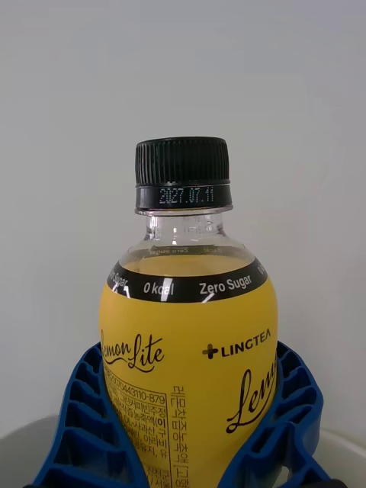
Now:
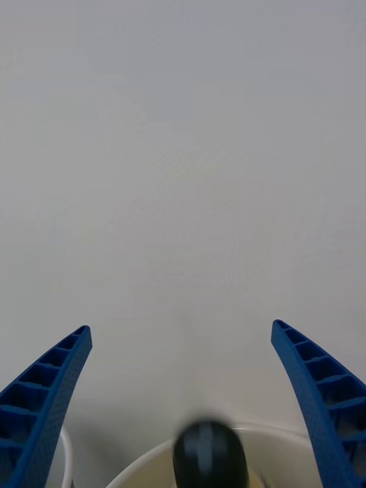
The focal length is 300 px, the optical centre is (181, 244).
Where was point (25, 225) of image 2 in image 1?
[91, 252]
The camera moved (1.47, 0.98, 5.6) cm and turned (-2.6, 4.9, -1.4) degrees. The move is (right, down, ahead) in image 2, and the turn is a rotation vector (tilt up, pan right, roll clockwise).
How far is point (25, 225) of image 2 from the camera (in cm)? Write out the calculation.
In image 1: (91, 252)
Lens distortion: small
Corrected for the turn = (91, 252) rotated by (2.6, -4.9, 1.4) degrees = (62, 236)
Shift in x = 62 − 25 = 37 px
Pixels from centre = 62 − 181 = -119 px
Depth = (focal length × move right − pixels from centre × move ahead) / shift = (300 × 1.47 − (-119) × 5.6) / 37 = (441 − (-666.4)) / 37 = 1107.4 / 37 = 29.9 cm
